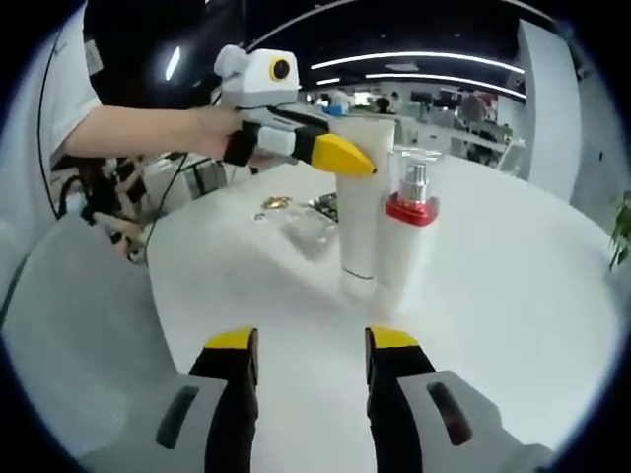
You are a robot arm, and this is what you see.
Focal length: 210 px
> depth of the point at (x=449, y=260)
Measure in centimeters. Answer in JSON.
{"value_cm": 26.1}
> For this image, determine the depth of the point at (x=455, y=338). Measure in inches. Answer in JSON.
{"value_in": 6.5}
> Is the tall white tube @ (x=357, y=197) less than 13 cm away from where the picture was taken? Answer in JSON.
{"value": false}
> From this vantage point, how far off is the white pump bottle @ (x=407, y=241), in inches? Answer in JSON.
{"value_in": 5.7}
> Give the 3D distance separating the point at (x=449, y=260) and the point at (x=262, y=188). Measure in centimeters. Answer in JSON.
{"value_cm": 50.7}
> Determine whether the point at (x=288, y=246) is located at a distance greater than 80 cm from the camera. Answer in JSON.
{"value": false}
